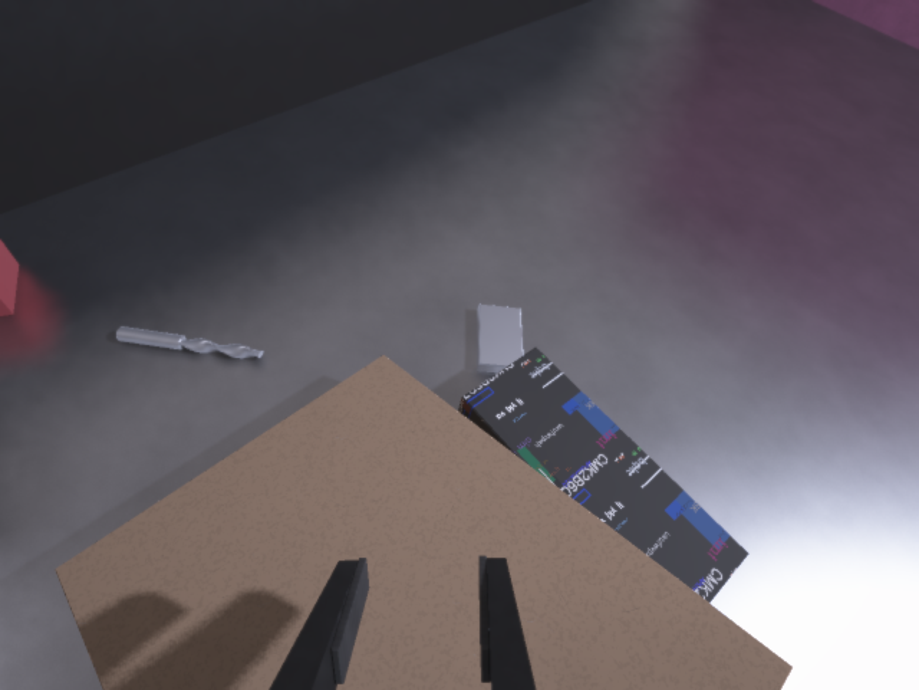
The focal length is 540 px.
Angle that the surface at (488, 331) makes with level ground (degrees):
0
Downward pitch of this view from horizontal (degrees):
54
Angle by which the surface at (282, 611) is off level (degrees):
16
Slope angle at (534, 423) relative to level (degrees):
0
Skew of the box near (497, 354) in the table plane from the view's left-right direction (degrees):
89
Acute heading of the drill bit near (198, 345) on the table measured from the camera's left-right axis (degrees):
5
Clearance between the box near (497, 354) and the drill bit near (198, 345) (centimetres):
13.5
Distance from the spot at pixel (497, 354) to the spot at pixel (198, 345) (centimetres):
18.5
